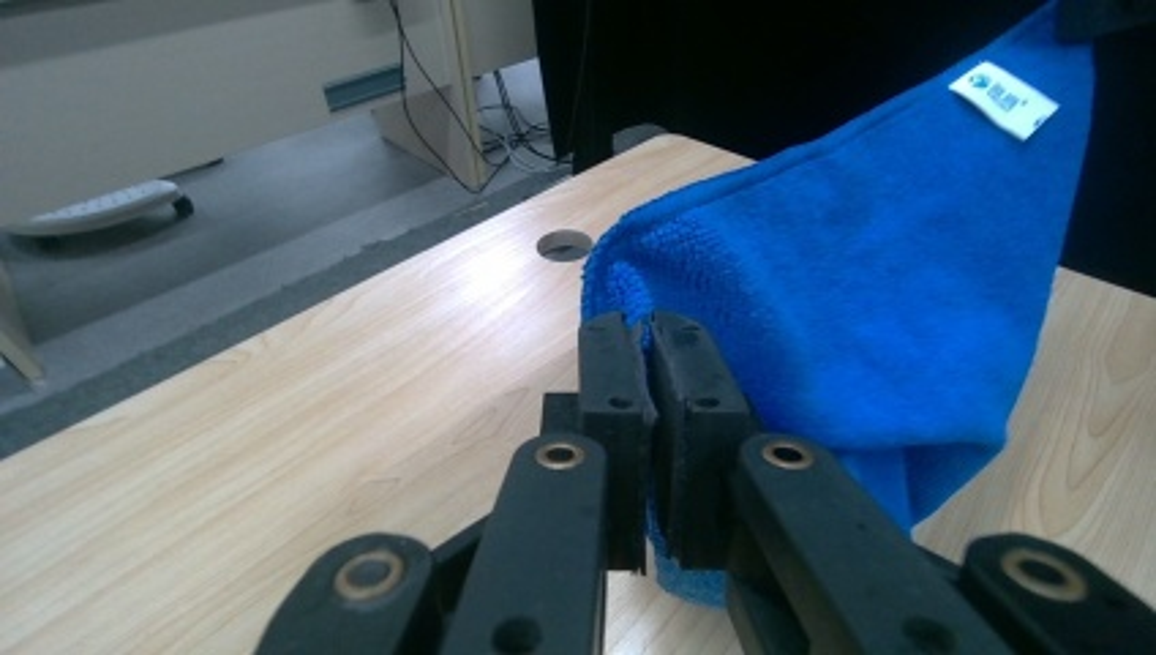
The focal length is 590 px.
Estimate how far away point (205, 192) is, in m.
1.811
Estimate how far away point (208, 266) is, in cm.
151.9
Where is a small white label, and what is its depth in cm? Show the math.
Pixel: (1018, 107)
Edge pixels: (970, 72), (1040, 124)
Apparent size = √((1040 - 970)² + (124 - 72)²) = 87 px
True size ≈ 3.2 cm
Distance from the camera = focal length · true size / apparent size = 590 · 3.2 / 87 = 21.7 cm
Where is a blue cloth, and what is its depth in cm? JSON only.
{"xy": [857, 257], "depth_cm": 17.2}
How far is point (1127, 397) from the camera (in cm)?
37.6
